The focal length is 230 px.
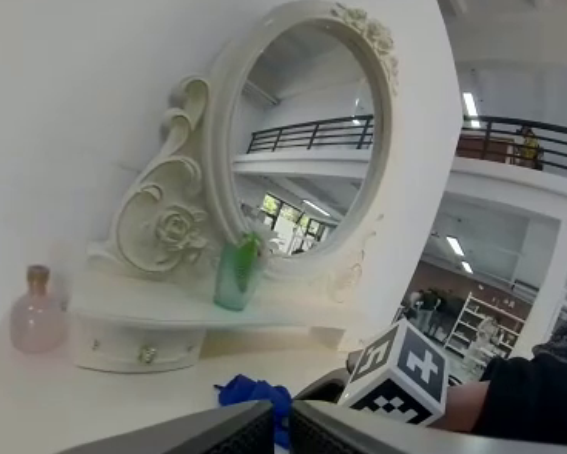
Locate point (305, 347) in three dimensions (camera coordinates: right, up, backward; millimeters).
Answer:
(54, -290, -509)

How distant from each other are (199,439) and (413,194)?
3.166 ft

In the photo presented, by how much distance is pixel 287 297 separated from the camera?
54.2 cm

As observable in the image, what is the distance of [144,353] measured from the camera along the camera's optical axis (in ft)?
0.774

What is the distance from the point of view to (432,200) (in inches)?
39.62

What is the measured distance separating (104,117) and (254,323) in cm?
41.1

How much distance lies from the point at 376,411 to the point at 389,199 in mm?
675

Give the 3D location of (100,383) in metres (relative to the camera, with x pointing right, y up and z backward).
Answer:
(-0.224, -0.173, -0.194)

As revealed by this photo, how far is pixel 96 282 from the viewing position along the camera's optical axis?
27.1cm

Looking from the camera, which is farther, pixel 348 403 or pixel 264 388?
pixel 264 388

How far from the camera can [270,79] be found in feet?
1.504

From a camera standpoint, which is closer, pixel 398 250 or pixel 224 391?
pixel 224 391

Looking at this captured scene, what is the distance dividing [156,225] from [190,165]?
0.106 m

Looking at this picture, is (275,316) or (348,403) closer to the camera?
(348,403)

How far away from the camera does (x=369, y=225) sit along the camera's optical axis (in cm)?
67.4

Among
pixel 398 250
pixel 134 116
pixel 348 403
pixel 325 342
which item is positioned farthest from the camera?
pixel 398 250

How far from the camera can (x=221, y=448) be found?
52 millimetres

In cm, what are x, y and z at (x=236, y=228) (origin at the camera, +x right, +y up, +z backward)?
(-8.3, -0.1, -41.0)

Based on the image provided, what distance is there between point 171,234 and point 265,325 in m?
0.213

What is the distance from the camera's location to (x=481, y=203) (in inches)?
98.54

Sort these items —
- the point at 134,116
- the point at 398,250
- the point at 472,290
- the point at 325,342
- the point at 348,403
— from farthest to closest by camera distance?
the point at 472,290, the point at 398,250, the point at 325,342, the point at 134,116, the point at 348,403

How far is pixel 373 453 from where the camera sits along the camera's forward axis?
0.045m

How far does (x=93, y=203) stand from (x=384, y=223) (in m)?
0.753
